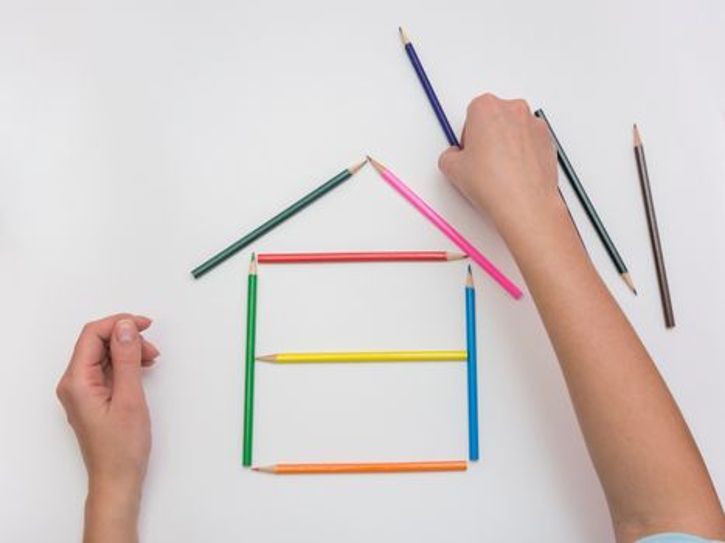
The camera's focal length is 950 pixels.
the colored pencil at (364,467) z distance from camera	764 mm
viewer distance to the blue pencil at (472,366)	782 mm
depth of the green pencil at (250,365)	779 mm
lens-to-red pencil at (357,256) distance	800 mm
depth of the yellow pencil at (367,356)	784 mm
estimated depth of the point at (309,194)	812 mm
